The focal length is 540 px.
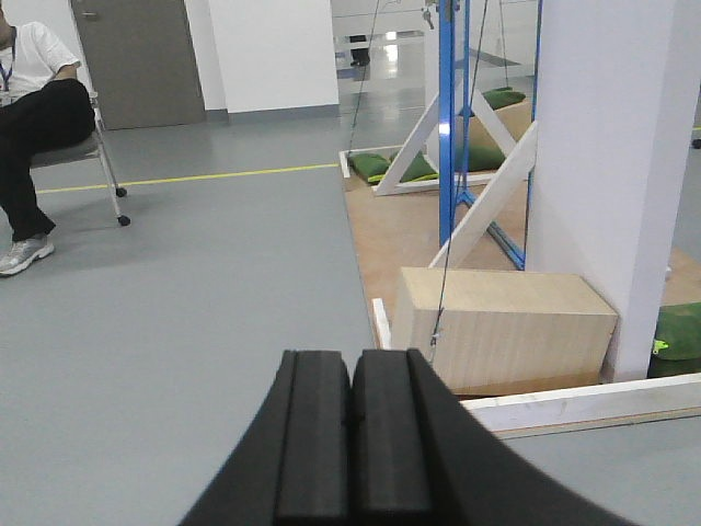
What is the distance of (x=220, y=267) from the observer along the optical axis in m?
2.289

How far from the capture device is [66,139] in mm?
2565

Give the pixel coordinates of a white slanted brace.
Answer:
(482,209)

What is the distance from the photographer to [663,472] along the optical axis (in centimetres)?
119.2

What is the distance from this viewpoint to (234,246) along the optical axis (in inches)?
97.88

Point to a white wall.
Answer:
(602, 164)

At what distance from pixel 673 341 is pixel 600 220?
334 millimetres

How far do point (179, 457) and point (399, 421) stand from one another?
141.4cm

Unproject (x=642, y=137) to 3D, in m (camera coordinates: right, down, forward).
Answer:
(0.608, -0.225, 1.135)

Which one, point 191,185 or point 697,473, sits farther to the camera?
point 191,185

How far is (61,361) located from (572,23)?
5.942ft

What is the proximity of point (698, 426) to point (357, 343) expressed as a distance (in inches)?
36.12

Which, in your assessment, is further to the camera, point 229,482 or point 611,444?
point 611,444

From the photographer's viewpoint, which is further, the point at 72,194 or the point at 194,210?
the point at 72,194

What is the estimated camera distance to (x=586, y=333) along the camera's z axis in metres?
1.308

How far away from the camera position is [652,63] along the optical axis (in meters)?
1.078

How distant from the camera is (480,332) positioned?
128.5 centimetres

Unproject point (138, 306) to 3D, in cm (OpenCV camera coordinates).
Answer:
(-79.7, 23.0, 205.6)

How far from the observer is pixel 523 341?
51.40 inches
